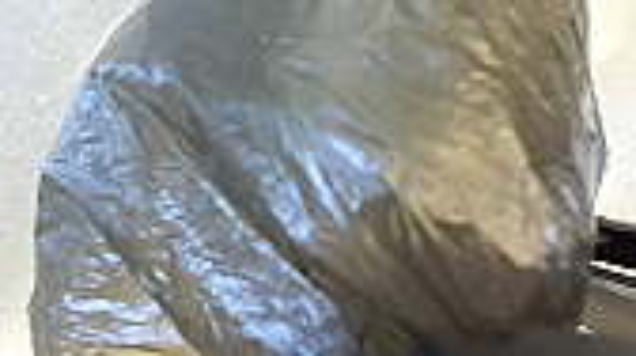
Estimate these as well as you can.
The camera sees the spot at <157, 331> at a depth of 14 cm.
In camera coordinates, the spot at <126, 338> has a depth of 14 cm.
